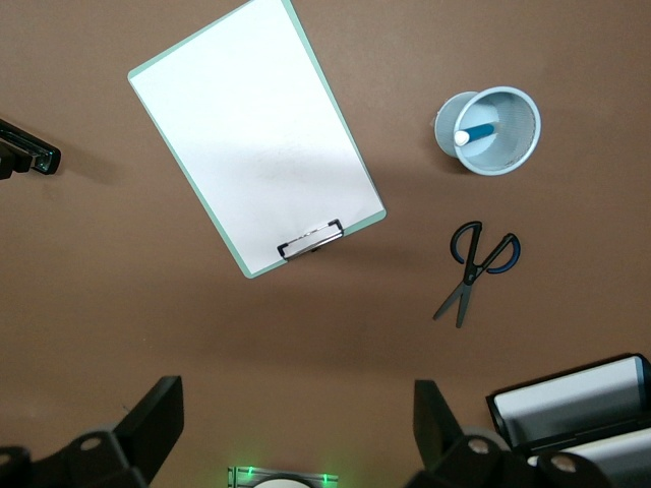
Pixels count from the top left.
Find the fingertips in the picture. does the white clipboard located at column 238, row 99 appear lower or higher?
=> Higher.
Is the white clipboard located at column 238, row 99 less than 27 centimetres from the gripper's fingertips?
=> No.
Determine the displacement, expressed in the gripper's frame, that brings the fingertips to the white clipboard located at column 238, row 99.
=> Left 9.9 centimetres / up 20.5 centimetres / forward 35.8 centimetres.
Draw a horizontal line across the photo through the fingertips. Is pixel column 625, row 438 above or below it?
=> Below.
